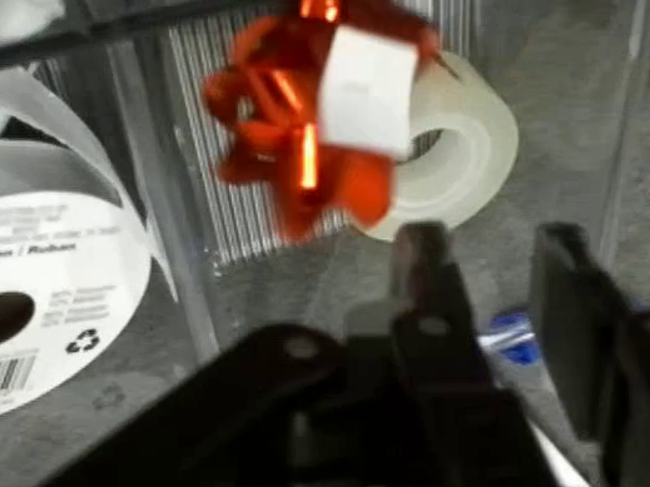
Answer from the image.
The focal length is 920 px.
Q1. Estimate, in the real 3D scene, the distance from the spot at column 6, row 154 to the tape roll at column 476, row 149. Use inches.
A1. Around 5.1 inches

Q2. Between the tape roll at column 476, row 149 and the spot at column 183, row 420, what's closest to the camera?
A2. The spot at column 183, row 420

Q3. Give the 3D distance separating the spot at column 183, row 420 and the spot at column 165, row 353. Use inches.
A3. Around 7.7 inches

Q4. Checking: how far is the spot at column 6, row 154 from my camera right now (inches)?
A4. Around 8.1 inches

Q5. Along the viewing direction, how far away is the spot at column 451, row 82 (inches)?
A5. Around 9.7 inches

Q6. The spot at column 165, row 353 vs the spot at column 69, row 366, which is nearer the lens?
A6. The spot at column 69, row 366

